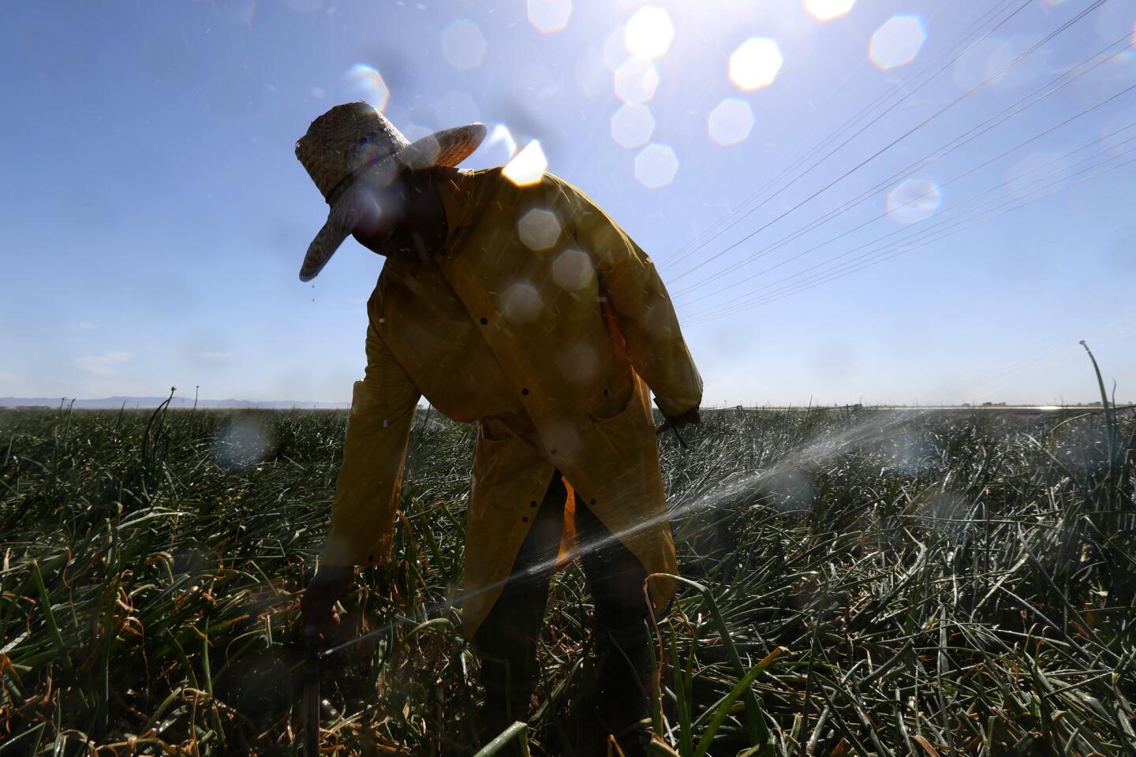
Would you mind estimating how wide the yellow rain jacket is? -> My estimate is 646 mm.
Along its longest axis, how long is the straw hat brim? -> 437 mm or so.
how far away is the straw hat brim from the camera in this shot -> About 1099 mm.
